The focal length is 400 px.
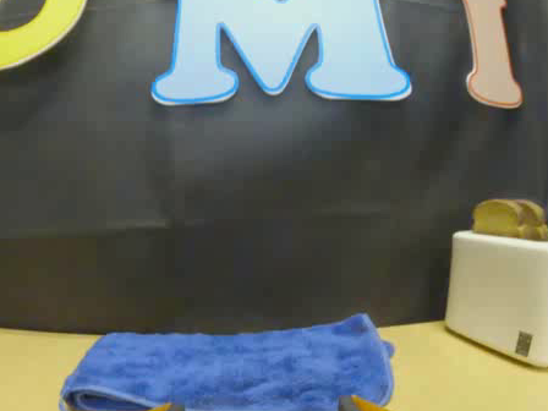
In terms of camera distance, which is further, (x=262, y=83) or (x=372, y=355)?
(x=262, y=83)

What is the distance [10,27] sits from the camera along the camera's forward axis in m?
0.519

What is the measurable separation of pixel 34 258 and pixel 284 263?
396mm

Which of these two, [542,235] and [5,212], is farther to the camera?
[5,212]

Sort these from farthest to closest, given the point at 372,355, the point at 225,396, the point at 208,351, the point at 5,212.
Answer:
the point at 5,212 > the point at 208,351 > the point at 372,355 > the point at 225,396

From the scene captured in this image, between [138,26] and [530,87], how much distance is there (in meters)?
0.758

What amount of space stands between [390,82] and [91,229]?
0.542m

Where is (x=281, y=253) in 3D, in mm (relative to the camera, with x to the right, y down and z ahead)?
(12, 81, 582)

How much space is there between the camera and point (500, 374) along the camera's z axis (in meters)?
0.381

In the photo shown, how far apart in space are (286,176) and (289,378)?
0.328 m

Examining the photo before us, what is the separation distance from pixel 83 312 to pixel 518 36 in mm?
1050

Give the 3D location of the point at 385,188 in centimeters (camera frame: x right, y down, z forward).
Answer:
(17.5, -3.1, 60.3)

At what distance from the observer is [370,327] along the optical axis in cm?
47.4

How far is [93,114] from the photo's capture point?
1.837 ft

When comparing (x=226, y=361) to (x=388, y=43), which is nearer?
(x=226, y=361)

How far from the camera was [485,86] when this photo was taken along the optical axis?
64.1cm

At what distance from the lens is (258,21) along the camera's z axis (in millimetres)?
595

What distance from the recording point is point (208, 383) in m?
0.368

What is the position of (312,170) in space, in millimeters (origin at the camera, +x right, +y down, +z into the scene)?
(58, -60, 591)

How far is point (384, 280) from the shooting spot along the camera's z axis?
60.1 centimetres

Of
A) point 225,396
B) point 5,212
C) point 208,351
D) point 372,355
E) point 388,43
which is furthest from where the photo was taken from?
point 388,43

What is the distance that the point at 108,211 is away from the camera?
0.554 metres

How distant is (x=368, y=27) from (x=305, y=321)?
570 millimetres
